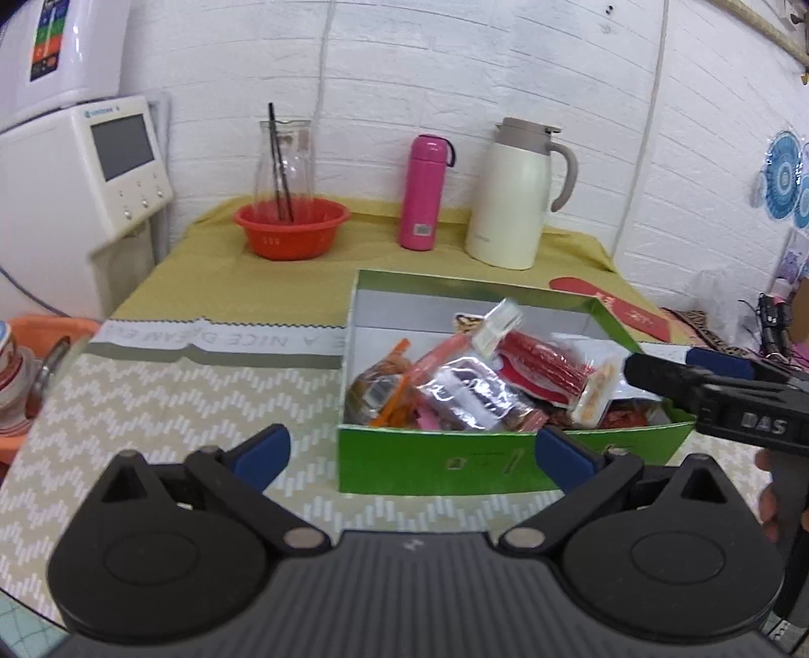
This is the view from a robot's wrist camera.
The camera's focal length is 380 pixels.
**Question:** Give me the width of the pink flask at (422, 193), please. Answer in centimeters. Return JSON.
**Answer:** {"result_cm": 6.5}

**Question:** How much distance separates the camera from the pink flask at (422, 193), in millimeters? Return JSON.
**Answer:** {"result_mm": 596}

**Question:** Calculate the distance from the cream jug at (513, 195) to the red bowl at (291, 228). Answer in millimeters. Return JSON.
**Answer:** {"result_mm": 355}

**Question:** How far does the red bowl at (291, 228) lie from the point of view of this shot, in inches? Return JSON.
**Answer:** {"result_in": 19.0}

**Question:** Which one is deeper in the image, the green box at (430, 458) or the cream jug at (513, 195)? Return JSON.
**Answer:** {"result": "cream jug"}

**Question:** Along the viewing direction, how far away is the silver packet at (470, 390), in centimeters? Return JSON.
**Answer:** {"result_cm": 25.7}

